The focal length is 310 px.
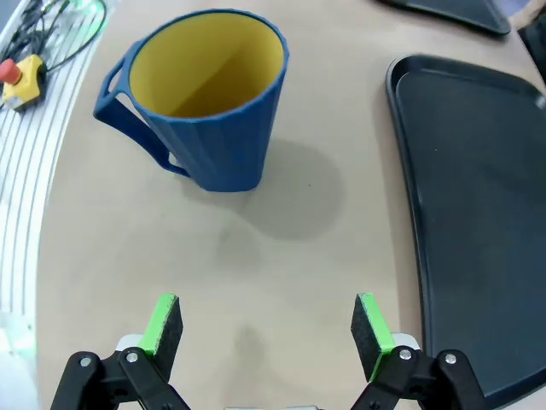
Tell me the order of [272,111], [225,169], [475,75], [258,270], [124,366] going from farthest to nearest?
[475,75], [258,270], [225,169], [272,111], [124,366]

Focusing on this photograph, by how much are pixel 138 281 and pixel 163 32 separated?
17.1 centimetres

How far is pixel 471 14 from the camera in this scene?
1.037 ft

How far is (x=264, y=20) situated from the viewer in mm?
136

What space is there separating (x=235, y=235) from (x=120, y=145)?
13.3 cm

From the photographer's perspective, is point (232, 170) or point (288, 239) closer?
point (232, 170)

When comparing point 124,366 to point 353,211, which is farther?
point 353,211

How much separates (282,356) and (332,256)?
0.08m

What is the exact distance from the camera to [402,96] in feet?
0.86

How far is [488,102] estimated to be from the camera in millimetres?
268

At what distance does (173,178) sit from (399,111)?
206mm

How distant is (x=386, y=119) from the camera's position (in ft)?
0.85

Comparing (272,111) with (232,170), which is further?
(232,170)

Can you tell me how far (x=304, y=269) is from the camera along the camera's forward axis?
0.22m

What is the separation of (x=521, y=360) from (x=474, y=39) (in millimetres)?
384

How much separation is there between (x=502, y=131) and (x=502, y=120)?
0.052 feet

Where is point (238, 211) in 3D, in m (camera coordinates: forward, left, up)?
(0.231, 0.027, 0.000)

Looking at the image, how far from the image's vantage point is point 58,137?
1.331 ft

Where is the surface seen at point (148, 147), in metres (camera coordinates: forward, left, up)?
(0.197, 0.086, 0.044)

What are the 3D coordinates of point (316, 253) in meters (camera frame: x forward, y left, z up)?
(0.224, -0.031, -0.030)

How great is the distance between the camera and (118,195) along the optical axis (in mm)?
233

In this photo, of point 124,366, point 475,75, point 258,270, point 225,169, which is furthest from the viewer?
point 475,75

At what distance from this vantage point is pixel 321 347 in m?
0.20
